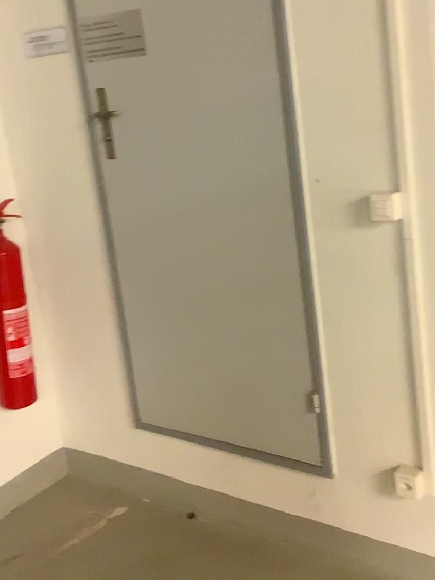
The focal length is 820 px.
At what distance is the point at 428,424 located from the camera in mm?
2215

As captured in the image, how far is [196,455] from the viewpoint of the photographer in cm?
288

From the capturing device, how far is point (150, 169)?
261 cm

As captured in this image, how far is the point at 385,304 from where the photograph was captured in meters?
2.20

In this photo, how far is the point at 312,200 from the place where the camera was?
226 cm

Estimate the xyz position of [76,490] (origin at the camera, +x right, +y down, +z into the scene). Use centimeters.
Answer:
(-54, 76, 324)

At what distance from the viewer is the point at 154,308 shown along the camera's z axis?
2773 millimetres

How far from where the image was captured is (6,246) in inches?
114

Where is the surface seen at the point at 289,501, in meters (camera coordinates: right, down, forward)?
(0.23, 0.68, 2.66)

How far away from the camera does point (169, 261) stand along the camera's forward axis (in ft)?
8.74

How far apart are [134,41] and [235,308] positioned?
2.86 ft

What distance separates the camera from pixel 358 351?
231 centimetres

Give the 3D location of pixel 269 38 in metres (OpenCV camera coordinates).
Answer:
(0.14, -0.68, 2.17)

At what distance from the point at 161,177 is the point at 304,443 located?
3.07 feet

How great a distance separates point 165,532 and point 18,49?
1747mm

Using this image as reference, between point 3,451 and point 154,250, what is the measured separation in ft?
3.41
